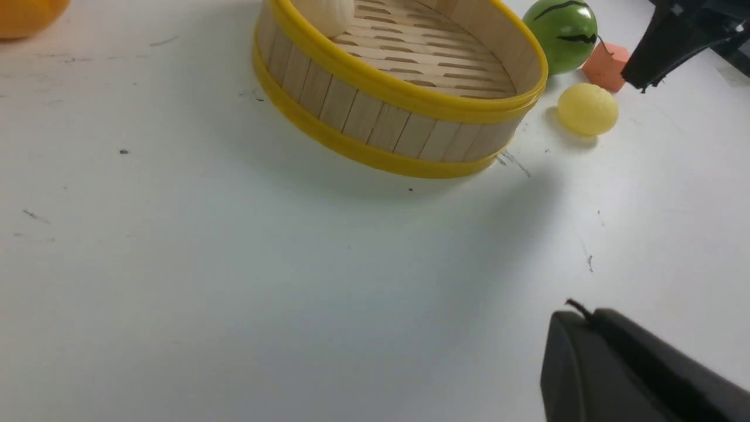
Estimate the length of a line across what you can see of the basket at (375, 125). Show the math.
Actual size ≈ 21.0 cm
Edges: (262, 89), (544, 89)
Apparent size = 544 − 262 = 282 px
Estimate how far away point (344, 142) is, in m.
0.365
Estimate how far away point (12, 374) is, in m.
0.212
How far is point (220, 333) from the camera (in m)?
0.252
